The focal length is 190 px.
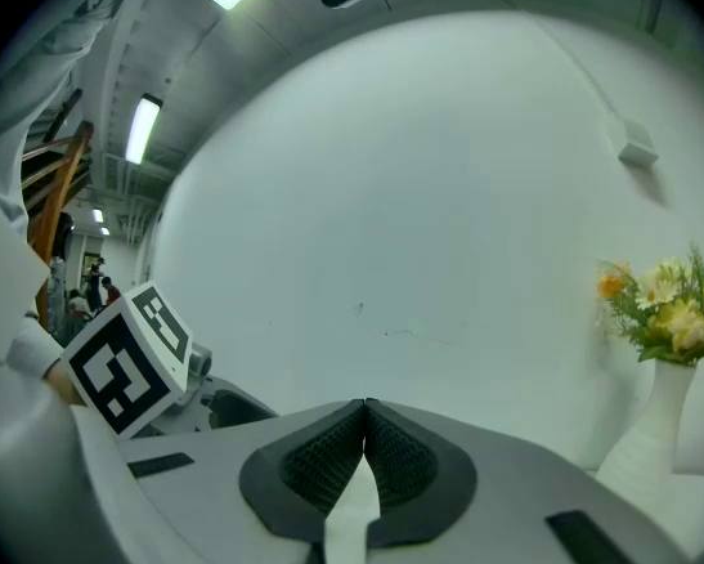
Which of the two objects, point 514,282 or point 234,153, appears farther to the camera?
point 234,153

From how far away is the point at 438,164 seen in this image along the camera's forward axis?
1.005 ft

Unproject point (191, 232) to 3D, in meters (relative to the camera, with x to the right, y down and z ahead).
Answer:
(-0.900, -0.289, 0.926)

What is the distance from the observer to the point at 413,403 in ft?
0.878

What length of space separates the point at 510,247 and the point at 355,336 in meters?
0.290

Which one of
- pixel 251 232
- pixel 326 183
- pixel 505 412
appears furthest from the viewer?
pixel 251 232

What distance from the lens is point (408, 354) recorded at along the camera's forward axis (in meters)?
0.286

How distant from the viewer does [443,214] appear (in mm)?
291

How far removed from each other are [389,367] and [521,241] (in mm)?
288

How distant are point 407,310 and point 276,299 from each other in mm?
314

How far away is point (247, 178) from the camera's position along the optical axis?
64.7cm

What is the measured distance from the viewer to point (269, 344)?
1.474 feet

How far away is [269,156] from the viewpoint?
0.596 metres

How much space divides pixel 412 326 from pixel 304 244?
0.292 meters

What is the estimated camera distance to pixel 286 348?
16.52 inches

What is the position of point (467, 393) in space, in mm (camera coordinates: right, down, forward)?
(170, 164, 231)

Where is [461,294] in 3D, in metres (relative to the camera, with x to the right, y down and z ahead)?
(0.161, 0.016, 0.261)

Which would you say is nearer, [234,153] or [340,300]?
[340,300]

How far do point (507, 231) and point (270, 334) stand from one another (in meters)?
0.523

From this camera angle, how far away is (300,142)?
0.520m

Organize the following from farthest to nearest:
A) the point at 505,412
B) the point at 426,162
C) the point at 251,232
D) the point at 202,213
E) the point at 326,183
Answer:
the point at 202,213 → the point at 251,232 → the point at 326,183 → the point at 426,162 → the point at 505,412

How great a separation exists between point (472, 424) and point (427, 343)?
0.148 m

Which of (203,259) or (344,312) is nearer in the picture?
(344,312)
